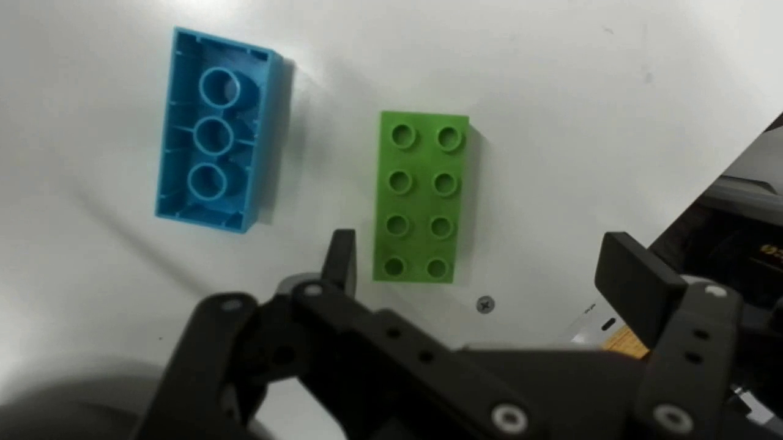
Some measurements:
From the image, the width of the studded green plastic block located at (422, 205) is estimated at 3 cm.
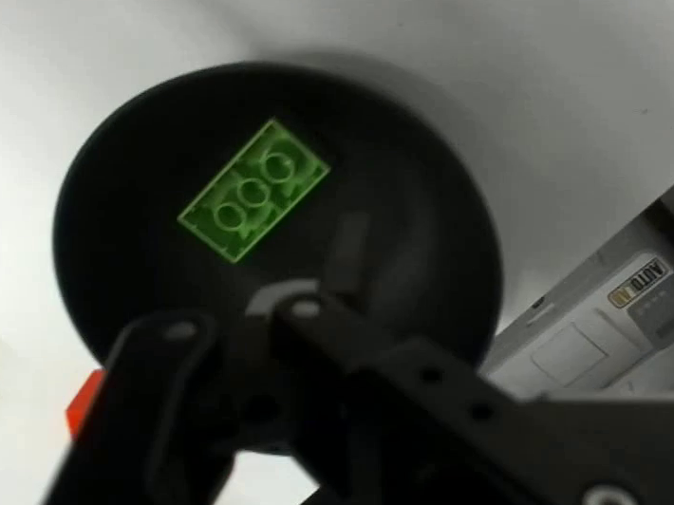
From the image, the width of the green block located at (255, 191) is estimated at 3 cm.
